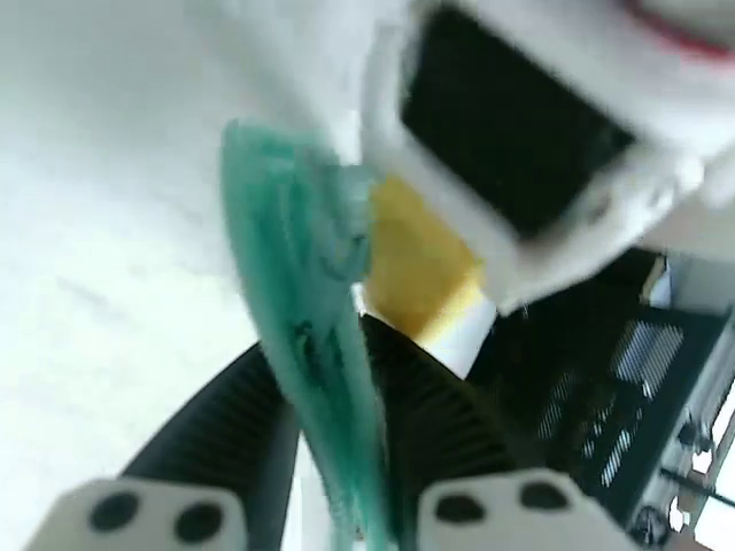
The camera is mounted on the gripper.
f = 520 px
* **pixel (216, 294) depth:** 26.6 cm.
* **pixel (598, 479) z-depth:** 49.0 cm.
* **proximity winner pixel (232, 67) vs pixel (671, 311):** Pixel (232, 67).
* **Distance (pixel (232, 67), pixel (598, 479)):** 47.2 cm.
